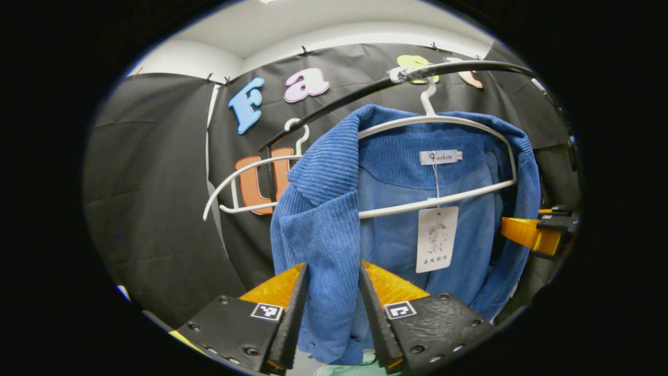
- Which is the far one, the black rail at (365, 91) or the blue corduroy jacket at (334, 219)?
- the black rail
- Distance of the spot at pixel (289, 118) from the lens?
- around 632mm
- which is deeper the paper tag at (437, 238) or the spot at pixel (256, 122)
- the spot at pixel (256, 122)
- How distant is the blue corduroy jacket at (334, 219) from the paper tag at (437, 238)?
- around 122mm
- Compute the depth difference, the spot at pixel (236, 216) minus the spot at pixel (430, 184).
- around 546mm
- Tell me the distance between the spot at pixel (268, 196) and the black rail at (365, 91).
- around 593mm
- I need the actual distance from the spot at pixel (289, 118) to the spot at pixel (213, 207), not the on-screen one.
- around 620mm
